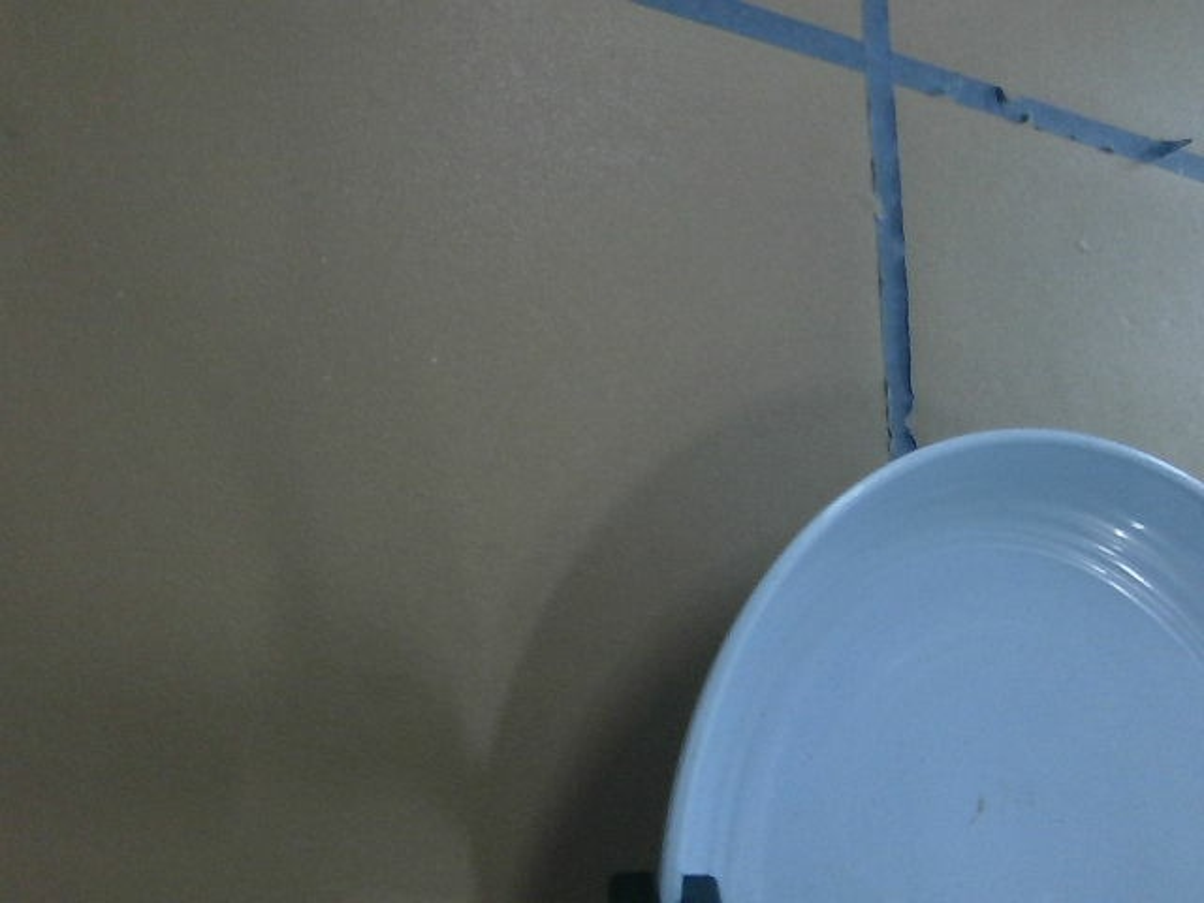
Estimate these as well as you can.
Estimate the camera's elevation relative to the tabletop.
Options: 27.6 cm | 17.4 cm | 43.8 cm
17.4 cm
